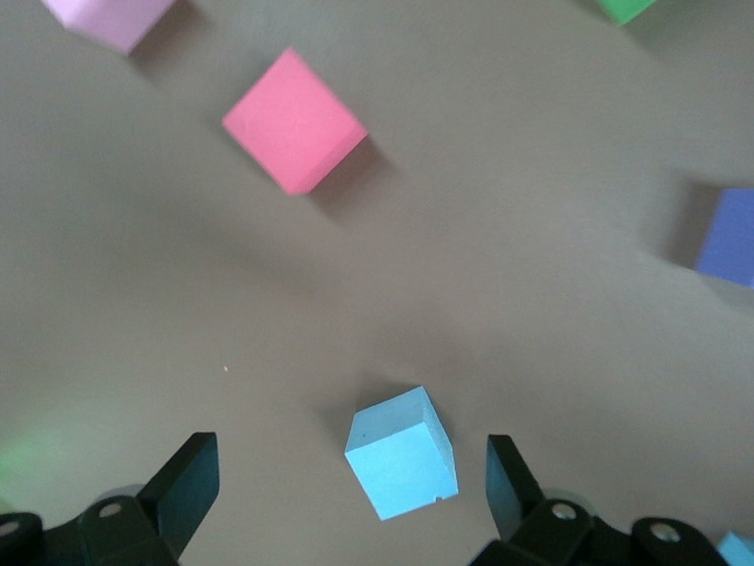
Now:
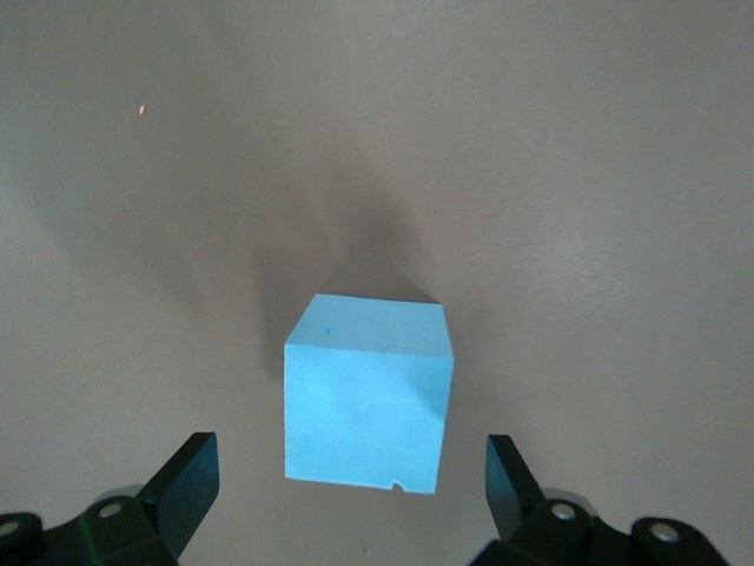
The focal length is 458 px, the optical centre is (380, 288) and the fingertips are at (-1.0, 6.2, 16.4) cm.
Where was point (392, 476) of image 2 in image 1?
[434, 493]
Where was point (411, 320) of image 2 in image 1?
[408, 404]
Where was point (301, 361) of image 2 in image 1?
[357, 458]
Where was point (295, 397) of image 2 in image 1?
[363, 477]
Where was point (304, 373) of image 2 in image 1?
[362, 463]
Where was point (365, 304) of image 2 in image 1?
[381, 407]
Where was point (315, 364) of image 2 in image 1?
[364, 456]
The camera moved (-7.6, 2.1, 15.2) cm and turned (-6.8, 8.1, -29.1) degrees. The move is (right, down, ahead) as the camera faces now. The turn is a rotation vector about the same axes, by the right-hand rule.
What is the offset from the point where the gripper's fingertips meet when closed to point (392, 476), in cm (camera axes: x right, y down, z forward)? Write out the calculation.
Match in image 1: (434, 493)
Lens distortion: small
Without the rotation = (434, 493) rotated by (6.8, -8.1, 29.1) degrees = (281, 419)
Parallax in x = 281 - 392 = -111 px
Pixels from centre = 281 - 380 = -99 px
Depth = (focal length · move right - pixels from centre · move ahead) / parallax = (458 · (-7.6) - (-99) · 15.2) / (-111) = (-3480.8 - (-1504.8)) / (-111) = -1976 / (-111) = 17.8 cm
Right of the camera = (x - centre x) · depth / focal length = (392 - 380) · 17.8 / 458 = 0.5 cm
Down from the camera = (y - centre y) · depth / focal length = (476 - 288) · 17.8 / 458 = 7.3 cm
From the fingertips = (right, down, depth) - fingertips = (0.5, 7.3, 17.8) - (-1.0, 6.2, 16.4) = (1.5, 1.1, 1.4) cm
Is that point where the fingertips would close? maybe
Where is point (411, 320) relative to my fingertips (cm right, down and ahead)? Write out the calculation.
Match in image 1: (408, 404)
Lens distortion: small
Without the rotation = (408, 404) rotated by (6.8, -8.1, 29.1) degrees = (300, 334)
Parallax in x = 300 - 411 = -111 px
Pixels from centre = 300 - 380 = -80 px
Depth = (focal length · move right - pixels from centre · move ahead) / parallax = (458 · (-7.6) - (-80) · 15.2) / (-111) = (-3480.8 - (-1216)) / (-111) = -2264.8 / (-111) = 20.4 cm
Right of the camera = (x - centre x) · depth / focal length = (411 - 380) · 20.4 / 458 = 1.4 cm
Down from the camera = (y - centre y) · depth / focal length = (320 - 288) · 20.4 / 458 = 1.4 cm
From the fingertips = (right, down, depth) - fingertips = (1.4, 1.4, 20.4) - (-1.0, 6.2, 16.4) = (2.4, -4.8, 4.0) cm
Is that point where the fingertips would close? no
